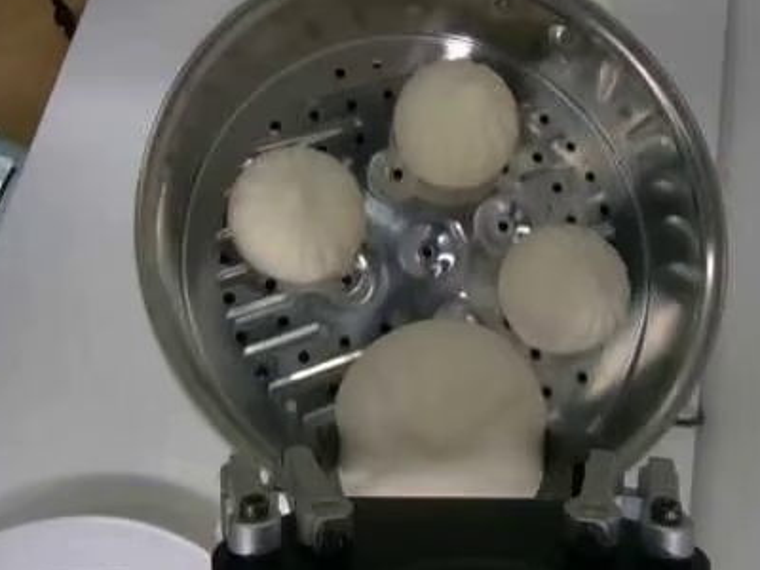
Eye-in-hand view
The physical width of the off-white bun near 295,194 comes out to 72 mm.
